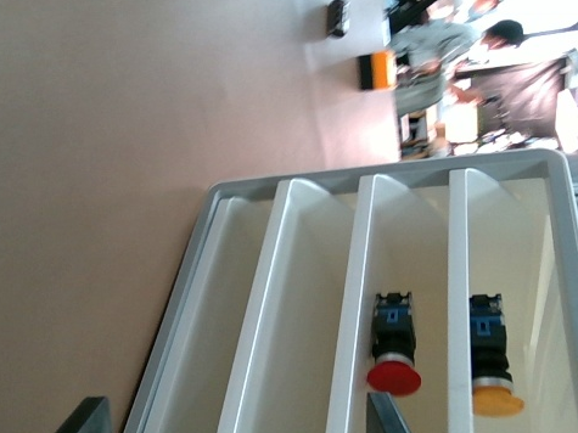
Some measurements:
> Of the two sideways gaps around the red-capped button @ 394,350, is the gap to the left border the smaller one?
no
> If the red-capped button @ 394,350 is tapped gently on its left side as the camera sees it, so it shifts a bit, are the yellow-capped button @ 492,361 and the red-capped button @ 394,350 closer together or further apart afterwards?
closer together
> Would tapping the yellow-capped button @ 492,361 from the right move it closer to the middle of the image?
yes
